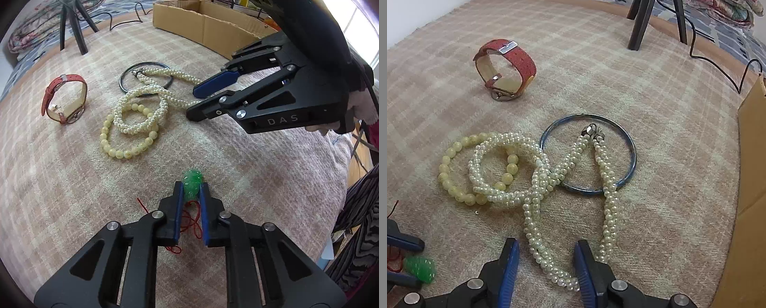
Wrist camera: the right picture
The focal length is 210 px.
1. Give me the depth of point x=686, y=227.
approx. 12.4 cm
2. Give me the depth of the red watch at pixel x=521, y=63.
approx. 15.7 cm
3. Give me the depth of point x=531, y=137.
approx. 15.7 cm
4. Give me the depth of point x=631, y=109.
approx. 18.3 cm
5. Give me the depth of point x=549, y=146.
approx. 15.4 cm
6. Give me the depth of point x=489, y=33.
approx. 27.9 cm
